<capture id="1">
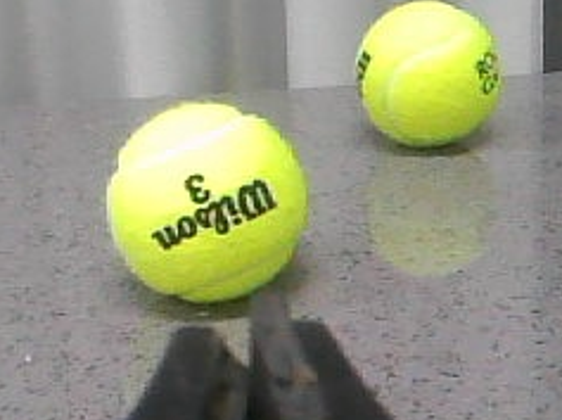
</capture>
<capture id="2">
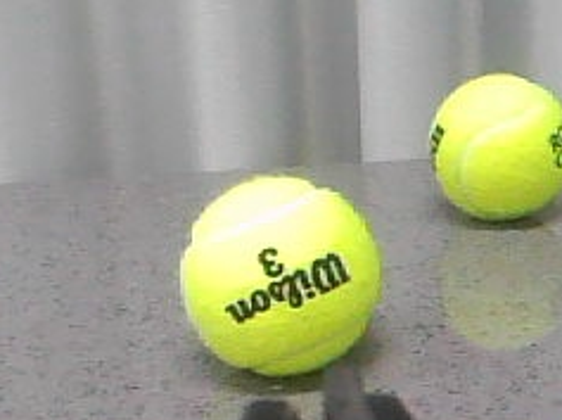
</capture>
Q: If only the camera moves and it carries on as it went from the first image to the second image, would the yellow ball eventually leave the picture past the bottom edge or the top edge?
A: the bottom edge
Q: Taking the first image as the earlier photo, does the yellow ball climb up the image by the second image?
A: no
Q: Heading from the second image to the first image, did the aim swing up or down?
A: down
